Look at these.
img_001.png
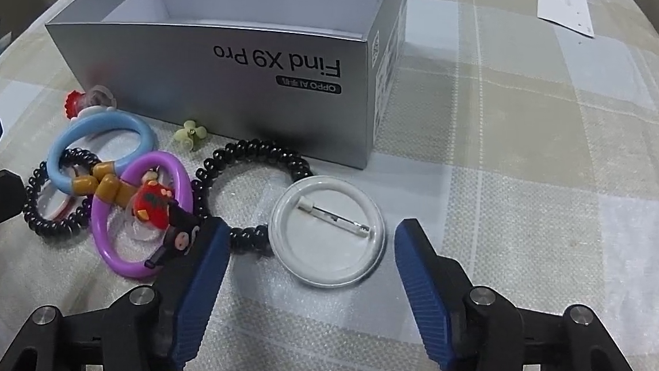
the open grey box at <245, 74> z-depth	128 millimeters
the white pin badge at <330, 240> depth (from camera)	125 millimeters
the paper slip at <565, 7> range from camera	223 millimeters
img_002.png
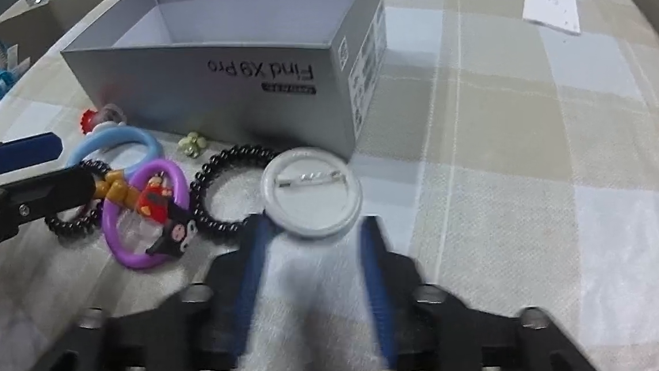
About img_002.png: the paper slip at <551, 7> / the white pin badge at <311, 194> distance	250 millimeters
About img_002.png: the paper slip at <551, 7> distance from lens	232 millimeters
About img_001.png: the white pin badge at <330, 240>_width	44 millimeters
